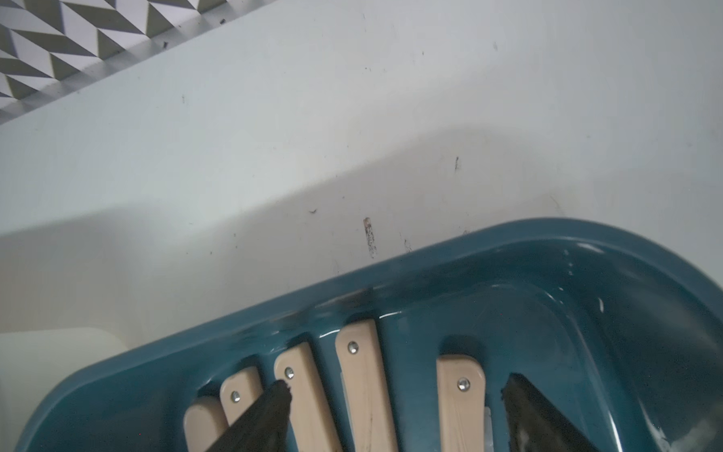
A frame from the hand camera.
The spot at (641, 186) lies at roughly 12.3 cm from the camera.
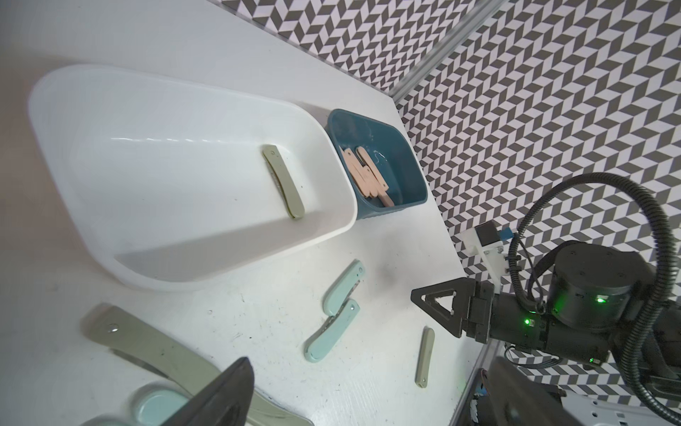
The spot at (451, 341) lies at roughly 50.3 cm from the camera.
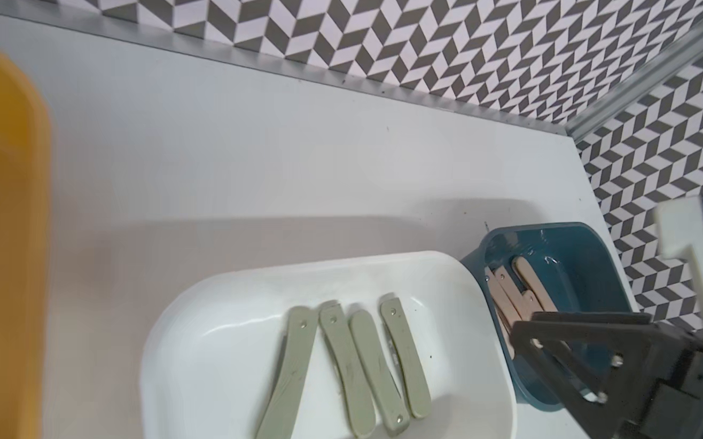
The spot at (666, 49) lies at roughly 56.0 cm from the camera.
